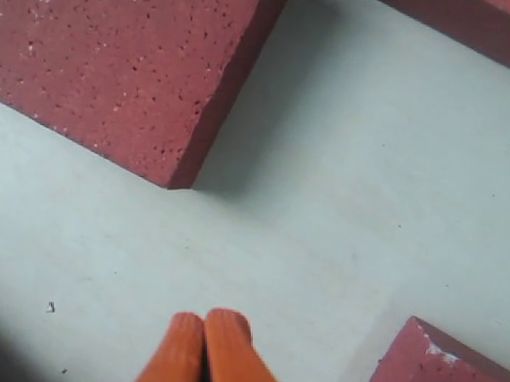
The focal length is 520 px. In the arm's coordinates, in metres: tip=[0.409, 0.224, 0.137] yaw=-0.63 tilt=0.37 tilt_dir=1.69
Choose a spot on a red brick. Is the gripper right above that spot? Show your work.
Red brick: at (494, 16)
Going straight down, the gripper lands at: (277, 248)
Offset right in the picture ≈ 0.083 m
Offset up in the picture ≈ 0.101 m
Picture right, in the arm's axes = (cos(yaw), sin(yaw)) = (cos(-0.63), sin(-0.63)) = (0.808, -0.589)
Picture up, in the arm's axes = (-sin(yaw), cos(yaw)) = (0.589, 0.808)
Move = offset right · picture right + offset up · picture up = 0.083 · (0.808, -0.589) + 0.101 · (0.589, 0.808) = (0.127, 0.033) m
New position = tip + move = (0.409, 0.224) + (0.127, 0.033) = (0.536, 0.257) m
Length of the move = √(0.127² + 0.033²) = 0.131 m
Lined up (within 0.02 m)? 0.131 ≥ 0.02, so no
